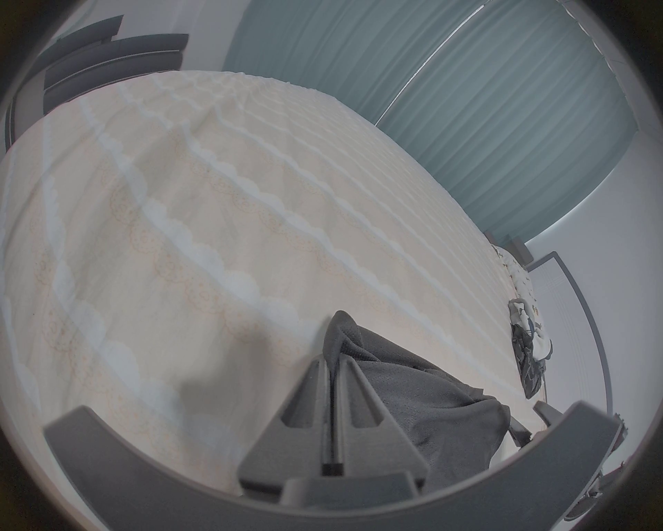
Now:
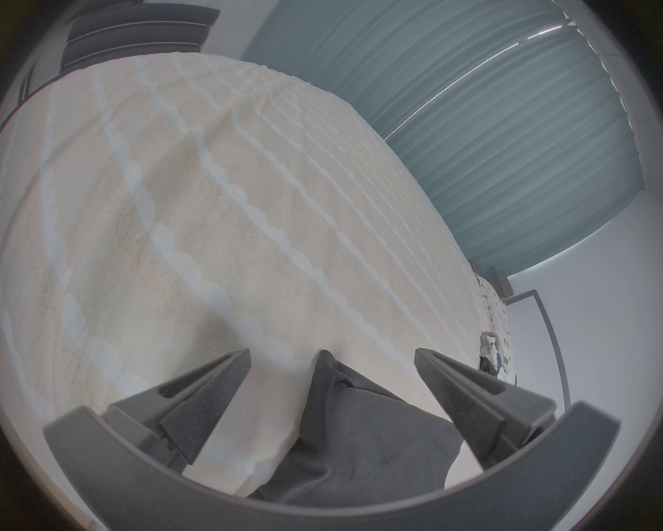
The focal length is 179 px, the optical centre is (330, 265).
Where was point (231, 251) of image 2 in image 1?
[222, 215]
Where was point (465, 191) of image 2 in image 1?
[466, 162]
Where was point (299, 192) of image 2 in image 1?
[290, 165]
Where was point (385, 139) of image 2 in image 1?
[376, 124]
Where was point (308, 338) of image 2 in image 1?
[314, 296]
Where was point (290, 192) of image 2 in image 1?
[281, 164]
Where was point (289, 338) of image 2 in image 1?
[291, 297]
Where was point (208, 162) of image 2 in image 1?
[197, 148]
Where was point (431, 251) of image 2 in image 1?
[441, 219]
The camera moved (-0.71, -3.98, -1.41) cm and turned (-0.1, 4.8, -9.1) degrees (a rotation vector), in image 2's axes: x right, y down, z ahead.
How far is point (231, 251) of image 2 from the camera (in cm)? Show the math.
Match in image 1: (222, 215)
Lens distortion: too large to triangulate
Depth by eye ≈ 12.4 cm
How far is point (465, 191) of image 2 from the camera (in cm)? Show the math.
Match in image 1: (466, 162)
Lens distortion: too large to triangulate
Depth by eye ≈ 112.7 cm
